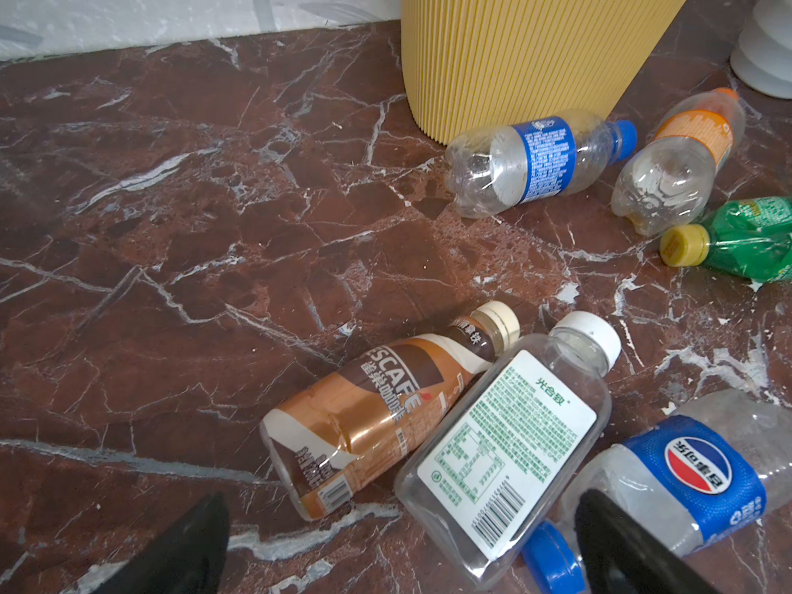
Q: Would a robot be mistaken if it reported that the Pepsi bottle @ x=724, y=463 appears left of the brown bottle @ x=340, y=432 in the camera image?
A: Yes
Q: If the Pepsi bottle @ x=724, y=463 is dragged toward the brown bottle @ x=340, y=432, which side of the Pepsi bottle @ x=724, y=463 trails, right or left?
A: Right
